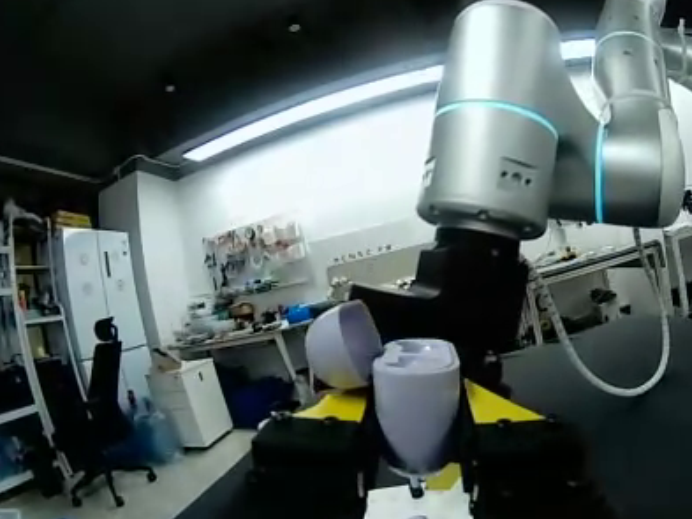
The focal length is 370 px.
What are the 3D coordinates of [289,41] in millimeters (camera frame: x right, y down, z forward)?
(-626, -2027, 3064)

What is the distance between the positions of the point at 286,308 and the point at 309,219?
848 millimetres

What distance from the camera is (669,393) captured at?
0.256 m

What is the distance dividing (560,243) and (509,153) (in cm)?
276.1

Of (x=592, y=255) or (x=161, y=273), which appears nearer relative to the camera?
(x=592, y=255)

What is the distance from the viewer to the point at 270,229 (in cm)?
349.5

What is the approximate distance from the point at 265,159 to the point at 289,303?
1440 millimetres

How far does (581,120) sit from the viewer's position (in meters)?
0.236

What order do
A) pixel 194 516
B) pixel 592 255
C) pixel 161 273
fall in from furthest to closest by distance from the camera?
pixel 161 273 > pixel 592 255 > pixel 194 516

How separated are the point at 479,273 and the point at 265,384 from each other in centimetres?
287.0

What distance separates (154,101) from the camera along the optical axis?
341.8cm

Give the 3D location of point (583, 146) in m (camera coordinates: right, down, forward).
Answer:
(0.186, -0.091, 0.242)

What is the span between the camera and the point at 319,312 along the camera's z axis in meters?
2.711

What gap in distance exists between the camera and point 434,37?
2.801 meters

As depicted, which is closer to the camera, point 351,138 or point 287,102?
point 287,102

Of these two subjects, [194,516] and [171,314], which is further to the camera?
[171,314]

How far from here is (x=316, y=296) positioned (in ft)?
11.002

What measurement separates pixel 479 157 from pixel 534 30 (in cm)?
11.7

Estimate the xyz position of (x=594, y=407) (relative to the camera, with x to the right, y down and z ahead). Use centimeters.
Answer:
(25.8, 16.7, 31.2)

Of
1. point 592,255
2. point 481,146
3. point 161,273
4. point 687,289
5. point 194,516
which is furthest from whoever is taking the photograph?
point 161,273

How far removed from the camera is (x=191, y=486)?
181.6 cm

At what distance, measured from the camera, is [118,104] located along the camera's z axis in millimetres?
3220

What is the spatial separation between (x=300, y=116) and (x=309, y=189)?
68.5 centimetres
